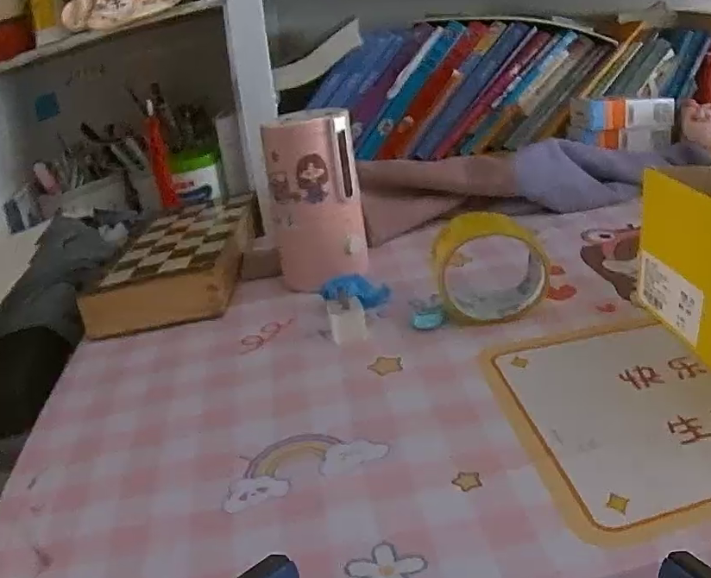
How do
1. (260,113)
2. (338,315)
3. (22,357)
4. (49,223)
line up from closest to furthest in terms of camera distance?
(338,315)
(22,357)
(49,223)
(260,113)

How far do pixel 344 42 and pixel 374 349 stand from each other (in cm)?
45.5

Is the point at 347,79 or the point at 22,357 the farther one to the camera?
the point at 347,79

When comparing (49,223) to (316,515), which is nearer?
(316,515)

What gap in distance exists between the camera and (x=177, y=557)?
0.327m

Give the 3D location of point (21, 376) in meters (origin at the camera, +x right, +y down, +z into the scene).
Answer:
(-0.319, 0.066, 0.548)

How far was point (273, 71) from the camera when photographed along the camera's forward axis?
30.28 inches

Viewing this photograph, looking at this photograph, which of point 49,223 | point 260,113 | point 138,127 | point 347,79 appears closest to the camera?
point 49,223

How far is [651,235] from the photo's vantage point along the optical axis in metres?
0.472

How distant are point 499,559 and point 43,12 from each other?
0.823 meters

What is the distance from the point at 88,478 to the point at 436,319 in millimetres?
291

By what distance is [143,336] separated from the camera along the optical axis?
1.955 ft

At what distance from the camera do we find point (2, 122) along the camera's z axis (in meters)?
0.871

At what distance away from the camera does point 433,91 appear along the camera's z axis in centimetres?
84.4

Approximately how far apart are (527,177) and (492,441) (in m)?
0.435

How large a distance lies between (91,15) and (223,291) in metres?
0.383

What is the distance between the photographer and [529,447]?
36.4 cm

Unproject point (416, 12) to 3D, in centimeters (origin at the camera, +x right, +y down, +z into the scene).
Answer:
(7.8, -44.7, 96.8)

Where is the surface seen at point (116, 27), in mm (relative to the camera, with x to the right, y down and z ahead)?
(-296, -320, 696)

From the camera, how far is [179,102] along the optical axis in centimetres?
100.1

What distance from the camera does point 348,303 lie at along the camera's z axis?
1.671ft

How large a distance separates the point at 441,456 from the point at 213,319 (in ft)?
1.009

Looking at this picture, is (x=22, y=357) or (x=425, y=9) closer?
(x=22, y=357)
